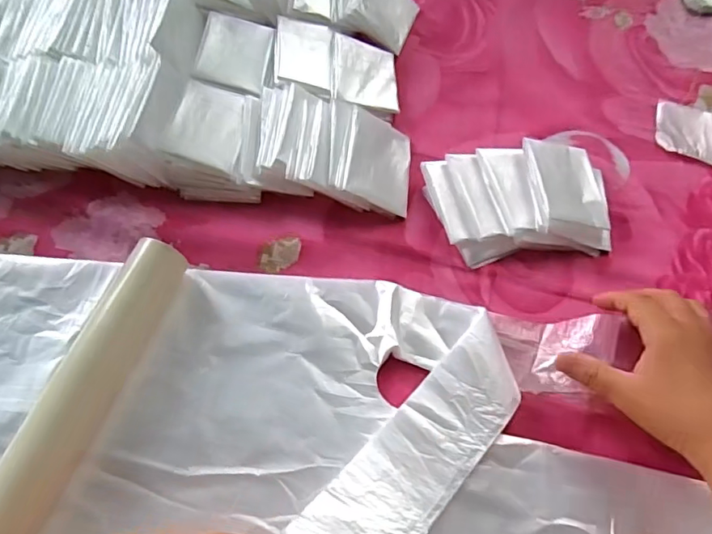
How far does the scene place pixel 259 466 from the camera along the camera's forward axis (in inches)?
14.17

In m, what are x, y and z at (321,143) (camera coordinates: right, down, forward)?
(-0.029, -0.102, 0.448)

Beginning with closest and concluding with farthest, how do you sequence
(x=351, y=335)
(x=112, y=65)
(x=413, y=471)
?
(x=413, y=471) < (x=351, y=335) < (x=112, y=65)

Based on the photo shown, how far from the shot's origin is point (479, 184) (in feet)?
1.50

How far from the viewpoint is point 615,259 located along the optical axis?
1.472 feet

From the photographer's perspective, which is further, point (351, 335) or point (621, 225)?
point (621, 225)

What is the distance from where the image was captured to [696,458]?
0.31m

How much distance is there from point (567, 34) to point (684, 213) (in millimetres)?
224

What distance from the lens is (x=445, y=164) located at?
46.8cm

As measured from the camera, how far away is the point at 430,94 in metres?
0.52

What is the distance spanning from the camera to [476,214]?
44.6 centimetres

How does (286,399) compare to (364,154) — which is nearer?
(286,399)

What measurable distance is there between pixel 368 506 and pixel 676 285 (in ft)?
0.98

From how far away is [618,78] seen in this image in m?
0.54

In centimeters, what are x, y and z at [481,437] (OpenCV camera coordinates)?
(8.3, 11.4, 36.4)

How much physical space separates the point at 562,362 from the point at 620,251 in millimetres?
133

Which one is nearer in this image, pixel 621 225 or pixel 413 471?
pixel 413 471

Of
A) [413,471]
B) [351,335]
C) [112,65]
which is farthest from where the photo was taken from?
[112,65]

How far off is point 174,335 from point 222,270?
6.0cm

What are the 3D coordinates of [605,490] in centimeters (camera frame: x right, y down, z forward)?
(16.5, 14.8, 36.0)

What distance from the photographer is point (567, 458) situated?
369 mm

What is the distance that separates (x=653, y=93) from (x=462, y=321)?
327mm

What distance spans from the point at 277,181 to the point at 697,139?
15.48 inches
